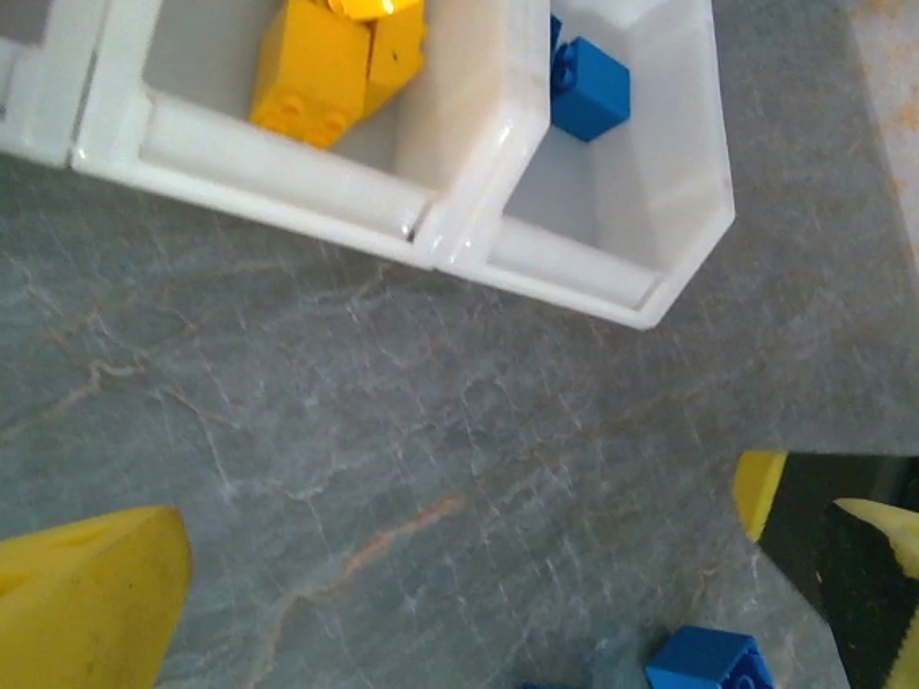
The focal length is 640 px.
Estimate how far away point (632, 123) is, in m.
0.337
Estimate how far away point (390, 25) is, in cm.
24.8
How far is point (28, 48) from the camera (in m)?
0.160
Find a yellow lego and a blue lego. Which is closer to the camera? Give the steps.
Yellow lego: pixel (310, 84), depth ≈ 22.1 cm
Blue lego: pixel (696, 657), depth ≈ 27.8 cm
Comparison: 22.1 < 27.8
Closer: yellow lego
